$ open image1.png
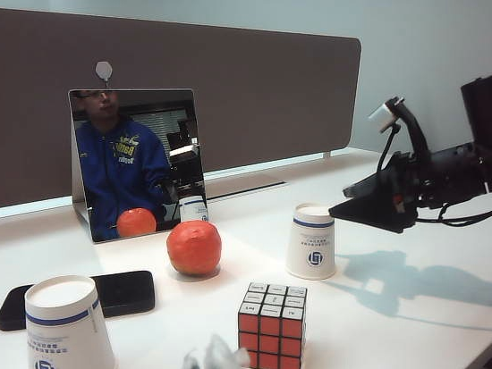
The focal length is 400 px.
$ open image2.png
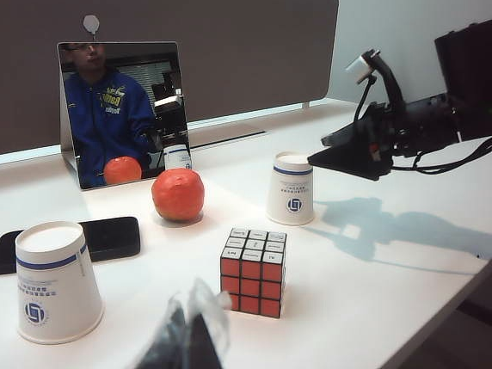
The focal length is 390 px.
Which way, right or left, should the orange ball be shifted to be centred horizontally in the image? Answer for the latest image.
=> right
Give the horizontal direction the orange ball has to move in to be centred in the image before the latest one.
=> right
